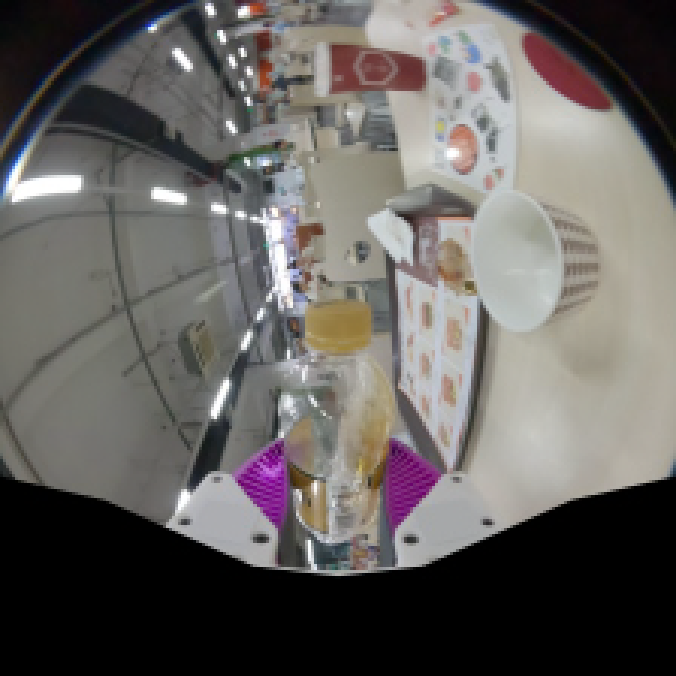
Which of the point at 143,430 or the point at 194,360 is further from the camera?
the point at 194,360

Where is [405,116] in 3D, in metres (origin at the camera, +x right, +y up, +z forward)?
(0.094, 0.311, 0.262)

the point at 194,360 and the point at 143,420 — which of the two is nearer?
the point at 143,420

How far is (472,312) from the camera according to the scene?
0.25 metres

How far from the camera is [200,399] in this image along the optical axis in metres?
4.38

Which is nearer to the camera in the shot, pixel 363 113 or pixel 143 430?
pixel 363 113

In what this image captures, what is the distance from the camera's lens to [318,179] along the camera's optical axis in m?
0.59

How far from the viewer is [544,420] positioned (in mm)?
157

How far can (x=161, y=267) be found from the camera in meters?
3.73

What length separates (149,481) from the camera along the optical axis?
2.44m

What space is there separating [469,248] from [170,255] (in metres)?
5.20

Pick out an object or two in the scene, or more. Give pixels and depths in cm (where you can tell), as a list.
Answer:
- tabletop (565, 381)
- patterned board (478, 122)
- clear plastic bottle (333, 408)
- white paper cup (538, 258): 10.5 cm

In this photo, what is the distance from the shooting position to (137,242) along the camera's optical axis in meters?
3.01

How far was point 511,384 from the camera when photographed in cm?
20.6

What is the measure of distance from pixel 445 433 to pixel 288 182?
7.71 meters

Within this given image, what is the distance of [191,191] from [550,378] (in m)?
6.70

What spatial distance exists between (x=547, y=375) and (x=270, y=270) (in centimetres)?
810.1

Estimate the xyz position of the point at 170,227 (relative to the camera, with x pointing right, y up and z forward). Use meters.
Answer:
(-3.221, 2.069, 3.928)
